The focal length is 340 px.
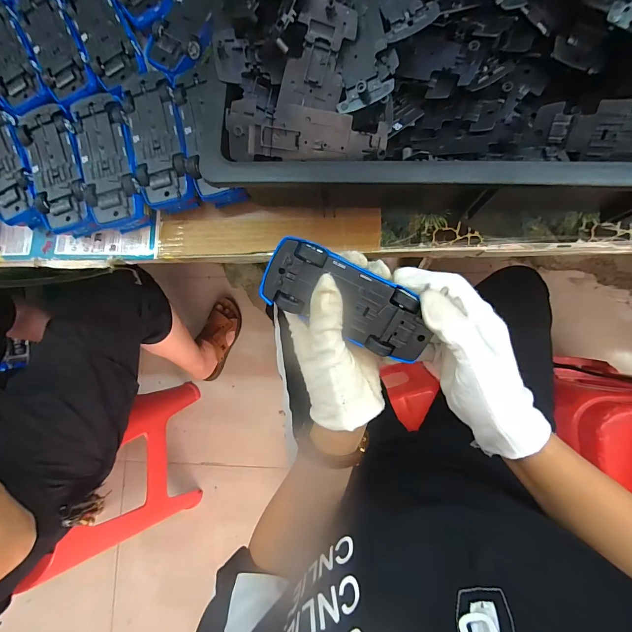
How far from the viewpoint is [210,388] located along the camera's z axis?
1.059 meters

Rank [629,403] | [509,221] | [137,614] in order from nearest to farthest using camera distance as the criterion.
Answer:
[509,221] → [629,403] → [137,614]

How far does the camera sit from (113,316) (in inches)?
24.57

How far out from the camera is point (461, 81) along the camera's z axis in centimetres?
26.8

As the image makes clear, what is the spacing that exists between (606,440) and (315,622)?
49.5cm

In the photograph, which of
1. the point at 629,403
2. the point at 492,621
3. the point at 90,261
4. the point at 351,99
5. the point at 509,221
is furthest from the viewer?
the point at 629,403

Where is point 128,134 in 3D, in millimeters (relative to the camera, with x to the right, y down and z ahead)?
(-186, -181, 336)

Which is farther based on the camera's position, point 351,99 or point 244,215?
point 244,215

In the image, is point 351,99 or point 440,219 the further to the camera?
point 440,219

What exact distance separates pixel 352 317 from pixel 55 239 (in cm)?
35.2

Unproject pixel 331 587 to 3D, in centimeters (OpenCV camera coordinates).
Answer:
(1.0, 17.7, 21.9)

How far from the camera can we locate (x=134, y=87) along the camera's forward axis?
1.092 feet

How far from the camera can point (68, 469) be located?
54.3 cm

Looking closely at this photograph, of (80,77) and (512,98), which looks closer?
(512,98)

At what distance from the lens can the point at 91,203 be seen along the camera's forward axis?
1.087ft

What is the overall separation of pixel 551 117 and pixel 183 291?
117.5 centimetres

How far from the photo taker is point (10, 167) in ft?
1.144

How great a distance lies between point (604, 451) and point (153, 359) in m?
1.077

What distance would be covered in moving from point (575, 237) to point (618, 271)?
0.906 metres

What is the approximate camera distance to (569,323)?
102.1 centimetres

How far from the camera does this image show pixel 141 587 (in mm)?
1025

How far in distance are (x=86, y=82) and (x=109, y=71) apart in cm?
2.8

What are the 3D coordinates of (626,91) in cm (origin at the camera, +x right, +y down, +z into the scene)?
(26.1, -18.9, 28.3)
